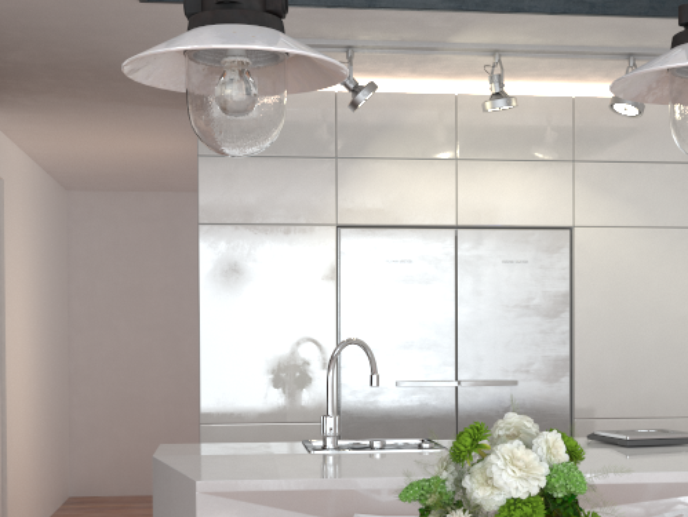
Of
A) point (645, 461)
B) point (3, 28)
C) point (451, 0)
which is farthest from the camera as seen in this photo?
point (3, 28)

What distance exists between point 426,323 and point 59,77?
6.69 ft

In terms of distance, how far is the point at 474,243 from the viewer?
577cm

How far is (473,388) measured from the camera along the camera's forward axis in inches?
225

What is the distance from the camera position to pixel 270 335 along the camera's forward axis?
5.64 m

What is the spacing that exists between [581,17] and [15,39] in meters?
2.24

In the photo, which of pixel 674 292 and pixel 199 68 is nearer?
pixel 199 68

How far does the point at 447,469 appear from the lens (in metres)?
2.02

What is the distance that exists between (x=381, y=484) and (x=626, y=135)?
2.77 m

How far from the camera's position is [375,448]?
14.0 ft

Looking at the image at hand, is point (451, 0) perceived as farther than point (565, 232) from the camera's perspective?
No

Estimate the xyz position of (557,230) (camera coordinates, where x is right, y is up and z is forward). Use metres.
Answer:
(1.02, 0.13, 5.81)

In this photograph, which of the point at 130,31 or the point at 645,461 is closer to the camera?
the point at 645,461

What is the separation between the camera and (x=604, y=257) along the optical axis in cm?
581

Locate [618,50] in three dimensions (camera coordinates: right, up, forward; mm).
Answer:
(1144, 863, 5148)

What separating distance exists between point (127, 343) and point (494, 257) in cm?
505

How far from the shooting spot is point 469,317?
574 cm

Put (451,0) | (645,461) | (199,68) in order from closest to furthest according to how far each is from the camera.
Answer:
(199,68), (645,461), (451,0)

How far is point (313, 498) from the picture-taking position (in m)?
3.73

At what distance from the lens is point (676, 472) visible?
12.5 ft

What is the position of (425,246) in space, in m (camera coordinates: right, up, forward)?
(0.38, 0.06, 5.75)

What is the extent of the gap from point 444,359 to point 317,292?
672mm

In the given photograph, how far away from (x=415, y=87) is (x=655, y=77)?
3.71 metres
